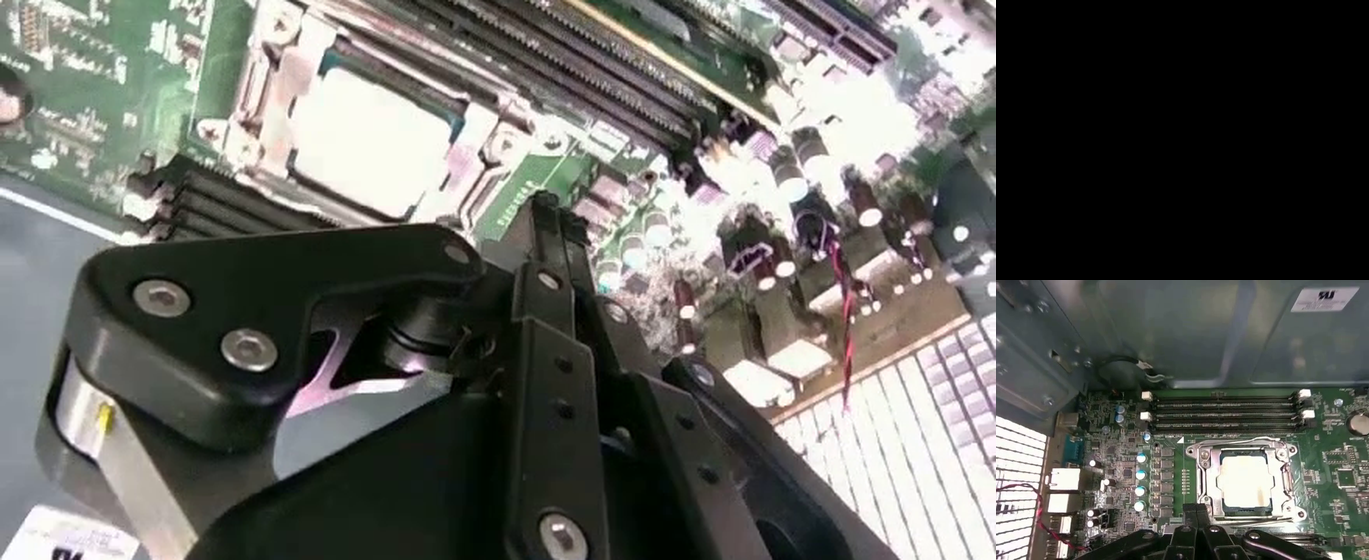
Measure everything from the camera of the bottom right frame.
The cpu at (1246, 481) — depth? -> Estimated at 199 mm.
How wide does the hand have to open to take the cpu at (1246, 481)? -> Best guess: 49 mm.
